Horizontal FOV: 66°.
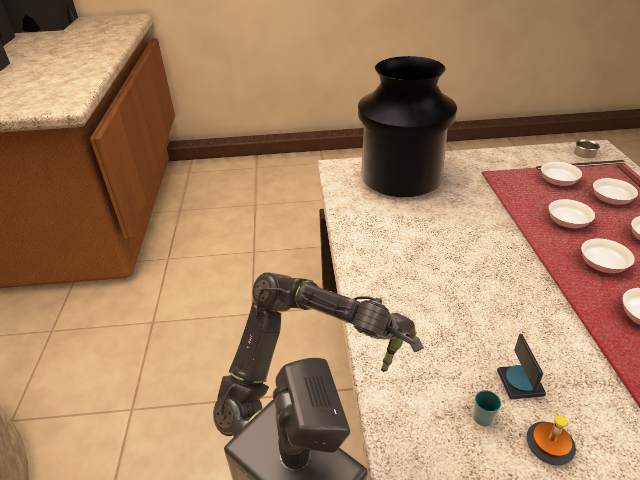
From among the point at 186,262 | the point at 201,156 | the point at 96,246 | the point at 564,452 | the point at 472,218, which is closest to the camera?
the point at 564,452

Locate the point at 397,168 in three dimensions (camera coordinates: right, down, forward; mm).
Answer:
(347, -320, 2228)

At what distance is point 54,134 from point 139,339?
1.228 meters

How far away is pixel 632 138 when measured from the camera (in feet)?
15.280

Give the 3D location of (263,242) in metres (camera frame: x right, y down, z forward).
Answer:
(-0.409, 0.018, 3.598)

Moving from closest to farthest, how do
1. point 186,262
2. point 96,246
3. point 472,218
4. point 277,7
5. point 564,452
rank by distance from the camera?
point 564,452, point 472,218, point 96,246, point 186,262, point 277,7

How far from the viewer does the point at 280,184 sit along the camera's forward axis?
421.9cm

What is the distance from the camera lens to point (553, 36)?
4.366 meters

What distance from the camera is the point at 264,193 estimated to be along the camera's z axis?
411.6cm

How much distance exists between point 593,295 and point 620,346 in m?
0.232

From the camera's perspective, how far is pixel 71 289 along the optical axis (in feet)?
10.729

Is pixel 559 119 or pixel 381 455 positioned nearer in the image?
pixel 381 455

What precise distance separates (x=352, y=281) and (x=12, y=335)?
2.272 meters

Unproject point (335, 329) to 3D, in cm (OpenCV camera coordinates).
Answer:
(9.1, 52.6, 292.1)

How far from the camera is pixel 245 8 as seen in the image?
4.014 metres

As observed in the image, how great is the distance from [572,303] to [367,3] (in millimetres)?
3209

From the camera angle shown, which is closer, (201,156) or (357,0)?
(357,0)

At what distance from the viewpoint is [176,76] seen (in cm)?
429.8

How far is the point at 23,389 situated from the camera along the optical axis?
2.661 meters

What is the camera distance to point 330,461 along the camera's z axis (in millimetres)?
1061

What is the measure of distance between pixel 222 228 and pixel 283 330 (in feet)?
3.781

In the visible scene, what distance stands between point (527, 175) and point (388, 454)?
1631 millimetres
